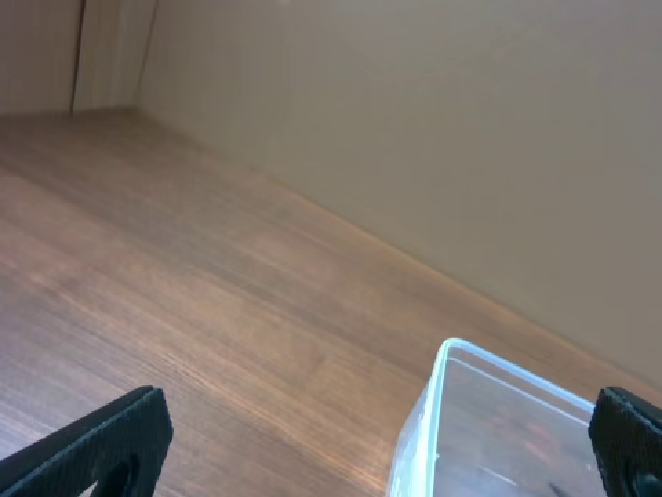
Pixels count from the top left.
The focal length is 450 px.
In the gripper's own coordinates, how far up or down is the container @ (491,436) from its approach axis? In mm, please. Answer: It's 230mm down.
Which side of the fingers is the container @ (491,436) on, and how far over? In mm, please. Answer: My estimate is 89mm to the right.
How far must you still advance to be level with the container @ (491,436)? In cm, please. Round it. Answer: Looks like 19cm.
